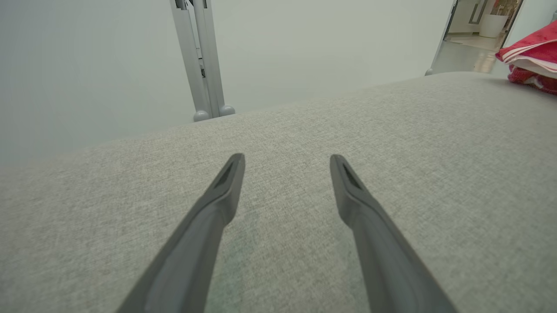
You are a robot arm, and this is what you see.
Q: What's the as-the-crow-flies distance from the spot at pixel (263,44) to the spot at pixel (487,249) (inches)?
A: 22.2 inches
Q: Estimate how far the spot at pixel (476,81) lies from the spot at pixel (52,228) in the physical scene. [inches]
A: 21.3 inches
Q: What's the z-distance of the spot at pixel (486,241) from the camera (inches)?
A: 4.0 inches
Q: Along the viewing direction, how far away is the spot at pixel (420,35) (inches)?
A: 31.8 inches
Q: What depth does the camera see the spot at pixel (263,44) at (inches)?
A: 21.3 inches
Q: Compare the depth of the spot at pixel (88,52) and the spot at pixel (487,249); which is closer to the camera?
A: The spot at pixel (487,249)
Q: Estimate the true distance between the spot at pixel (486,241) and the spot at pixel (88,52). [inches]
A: 23.4 inches
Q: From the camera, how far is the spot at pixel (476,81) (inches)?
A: 13.7 inches
